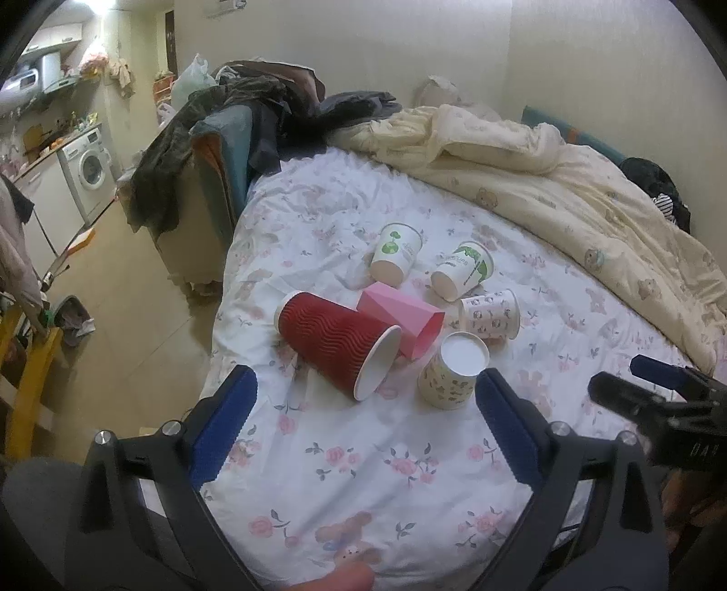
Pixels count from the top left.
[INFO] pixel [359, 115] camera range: 89 cm
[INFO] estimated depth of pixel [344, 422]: 27 cm
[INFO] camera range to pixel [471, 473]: 23 cm
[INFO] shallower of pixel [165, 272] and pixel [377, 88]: Pixel [165, 272]
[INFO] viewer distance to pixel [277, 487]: 19 cm
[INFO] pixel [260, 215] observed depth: 51 cm
